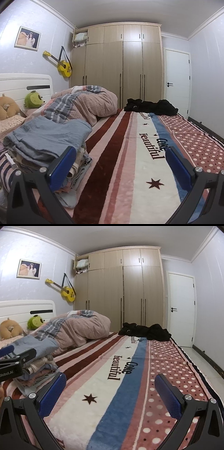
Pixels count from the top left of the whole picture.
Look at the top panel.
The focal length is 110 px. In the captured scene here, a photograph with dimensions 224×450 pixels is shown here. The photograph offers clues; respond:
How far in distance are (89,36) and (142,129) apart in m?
2.457

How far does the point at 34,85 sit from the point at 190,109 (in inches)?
140.12

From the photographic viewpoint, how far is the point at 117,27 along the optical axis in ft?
6.106

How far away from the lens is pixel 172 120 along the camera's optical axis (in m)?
0.887

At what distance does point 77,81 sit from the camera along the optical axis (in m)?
2.304

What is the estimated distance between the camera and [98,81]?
221.3 centimetres

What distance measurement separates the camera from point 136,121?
0.894 meters

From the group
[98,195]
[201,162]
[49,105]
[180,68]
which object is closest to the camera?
[98,195]

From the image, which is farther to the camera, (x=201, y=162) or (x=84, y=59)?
(x=84, y=59)

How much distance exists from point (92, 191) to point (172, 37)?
3465 mm

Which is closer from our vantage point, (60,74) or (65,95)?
(65,95)

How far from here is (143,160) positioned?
1.269ft

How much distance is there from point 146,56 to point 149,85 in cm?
63.9

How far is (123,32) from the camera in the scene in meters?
1.872

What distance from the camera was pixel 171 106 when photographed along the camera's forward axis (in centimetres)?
102.6

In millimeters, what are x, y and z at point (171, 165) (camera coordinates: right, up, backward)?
(60, -55, -85)

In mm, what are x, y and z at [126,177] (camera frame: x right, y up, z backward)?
(44, -215, -296)
